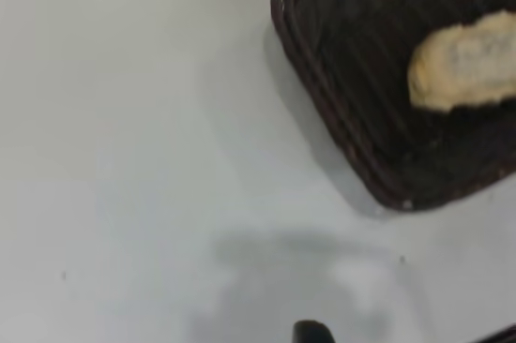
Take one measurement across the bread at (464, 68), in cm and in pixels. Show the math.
Actual span ≈ 6.2 cm
Opposite edges: (457, 25), (471, 106)
Apparent span = sqrt((471 - 457)^2 + (106 - 25)^2) = 82 px
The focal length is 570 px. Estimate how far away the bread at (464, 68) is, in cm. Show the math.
Depth = focal length * actual span / apparent span = 570 * 6.2 / 82 = 43.1 cm
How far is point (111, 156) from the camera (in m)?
0.525
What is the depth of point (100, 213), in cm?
52.6
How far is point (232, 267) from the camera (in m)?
0.510
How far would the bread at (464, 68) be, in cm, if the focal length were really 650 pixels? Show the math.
Depth = focal length * actual span / apparent span = 650 * 6.2 / 82 = 49.1 cm
